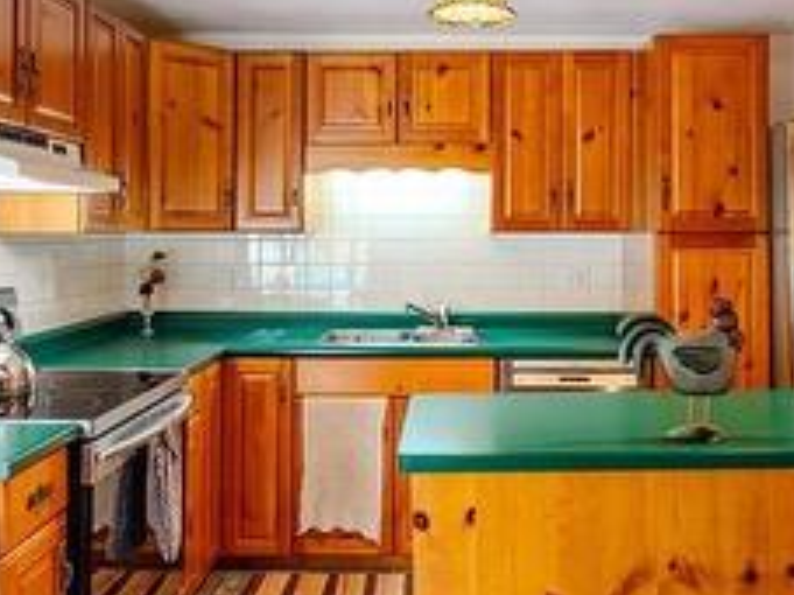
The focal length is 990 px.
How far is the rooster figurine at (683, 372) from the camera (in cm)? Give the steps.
Edge pixels: (718, 295), (717, 440)
Actual span ≈ 29.6 cm
Apparent span = √((718 − 717)² + (440 − 295)²) = 145 px
Depth = focal length × actual span ÷ apparent span = 990 × 29.6 ÷ 145 = 202.1 cm
